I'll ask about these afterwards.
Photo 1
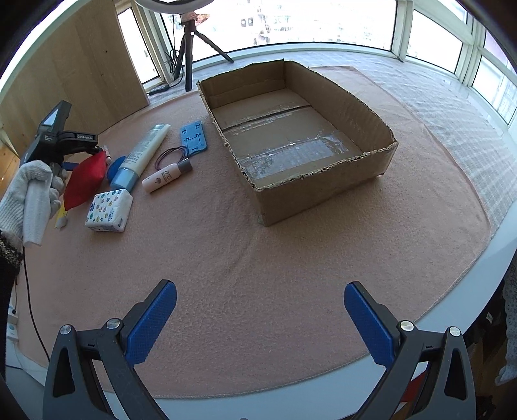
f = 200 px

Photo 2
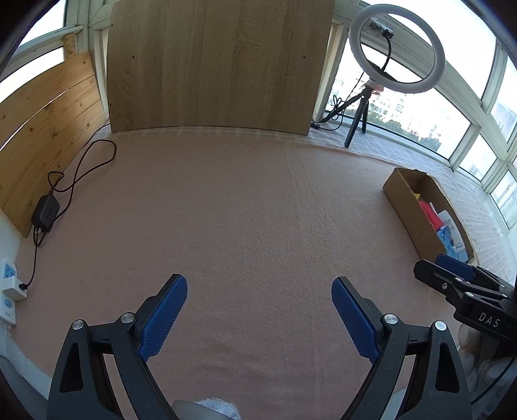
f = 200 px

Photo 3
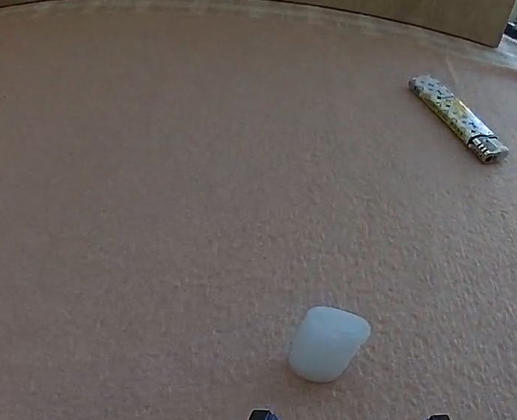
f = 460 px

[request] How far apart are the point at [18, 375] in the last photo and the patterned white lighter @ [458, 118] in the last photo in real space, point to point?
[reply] Approx. 27.2 cm
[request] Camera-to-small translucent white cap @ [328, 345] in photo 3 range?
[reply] Approx. 14.1 cm
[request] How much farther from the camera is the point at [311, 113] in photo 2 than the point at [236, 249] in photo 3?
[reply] 24.4 cm
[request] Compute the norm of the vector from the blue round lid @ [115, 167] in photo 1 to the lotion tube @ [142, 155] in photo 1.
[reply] Approx. 7.2 cm
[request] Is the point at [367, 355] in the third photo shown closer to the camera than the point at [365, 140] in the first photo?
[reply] Yes
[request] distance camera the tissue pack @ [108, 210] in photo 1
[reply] Approx. 20.6 cm
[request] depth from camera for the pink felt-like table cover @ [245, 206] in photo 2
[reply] Approx. 30.9 cm
